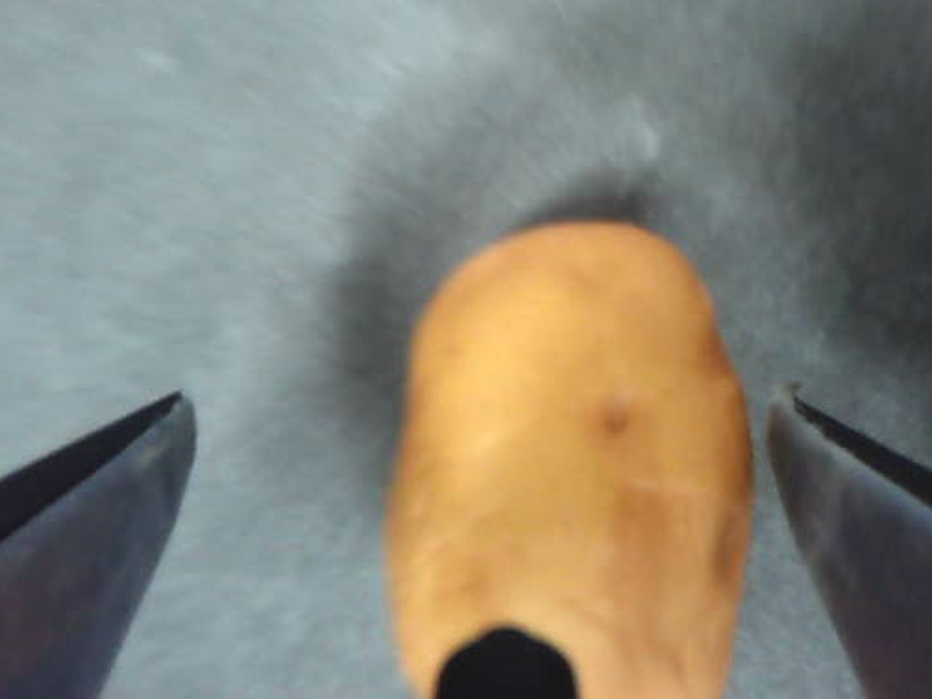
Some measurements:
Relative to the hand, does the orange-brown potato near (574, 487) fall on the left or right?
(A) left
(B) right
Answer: (B) right
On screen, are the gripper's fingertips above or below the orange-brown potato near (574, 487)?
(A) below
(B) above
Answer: (B) above
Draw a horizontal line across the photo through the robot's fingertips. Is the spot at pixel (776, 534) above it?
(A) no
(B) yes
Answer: (A) no
